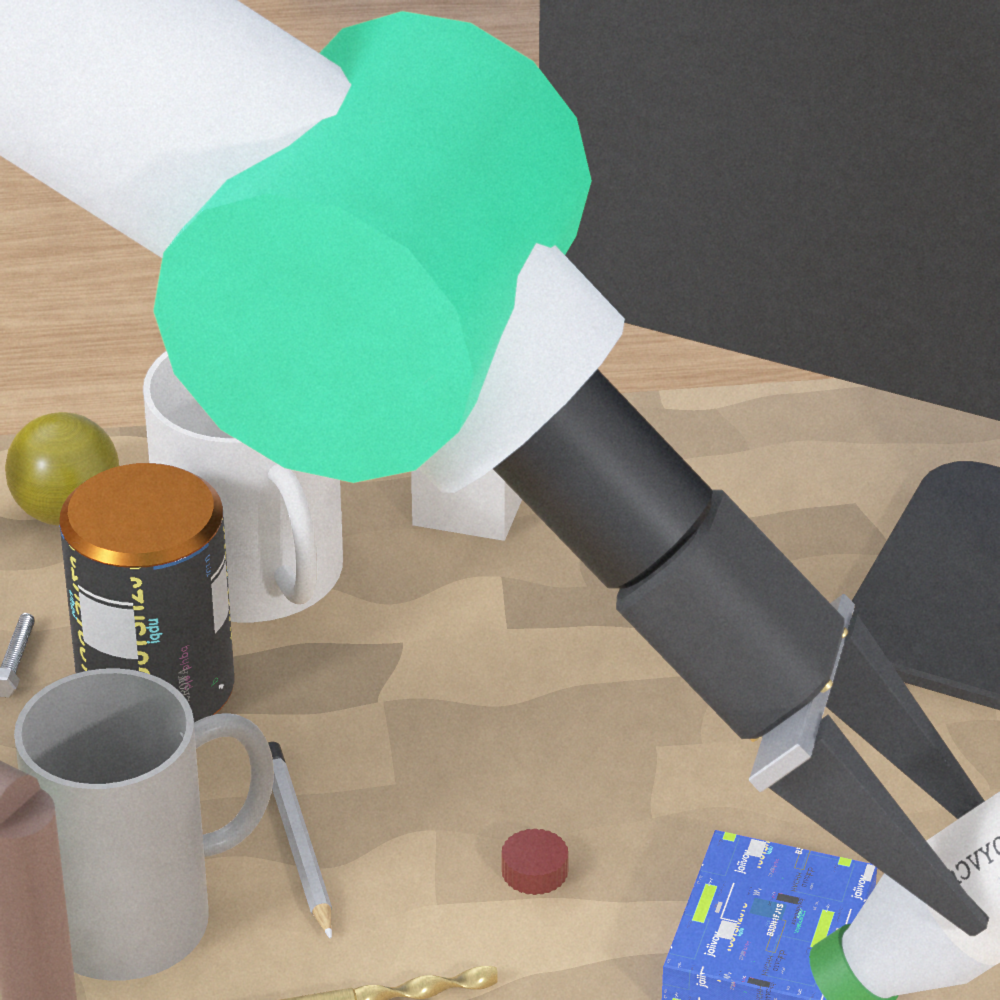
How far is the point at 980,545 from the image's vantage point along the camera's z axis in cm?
163.2

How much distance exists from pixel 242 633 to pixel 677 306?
0.863 feet

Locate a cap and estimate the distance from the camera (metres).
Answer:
(534,861), 1.456 metres

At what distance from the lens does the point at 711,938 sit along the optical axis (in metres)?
1.398

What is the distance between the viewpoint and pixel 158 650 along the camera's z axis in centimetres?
150.1

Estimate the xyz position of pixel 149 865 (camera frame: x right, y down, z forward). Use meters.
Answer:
(-0.146, 0.153, 1.380)

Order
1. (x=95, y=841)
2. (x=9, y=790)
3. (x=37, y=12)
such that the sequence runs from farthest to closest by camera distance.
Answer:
(x=95, y=841)
(x=37, y=12)
(x=9, y=790)

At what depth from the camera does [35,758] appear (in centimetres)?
140.1

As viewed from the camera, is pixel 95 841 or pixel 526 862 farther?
pixel 526 862

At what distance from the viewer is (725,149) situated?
153.1 cm

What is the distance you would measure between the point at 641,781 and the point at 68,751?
26.8 centimetres

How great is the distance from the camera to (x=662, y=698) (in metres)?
1.558

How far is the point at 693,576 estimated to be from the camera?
1016mm

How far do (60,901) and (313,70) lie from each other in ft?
0.924

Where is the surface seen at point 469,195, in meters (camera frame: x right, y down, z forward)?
(-0.009, -0.090, 0.976)

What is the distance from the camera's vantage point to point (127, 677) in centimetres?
140.3

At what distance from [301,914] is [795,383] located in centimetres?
46.2

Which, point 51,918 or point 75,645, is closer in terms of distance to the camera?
point 51,918
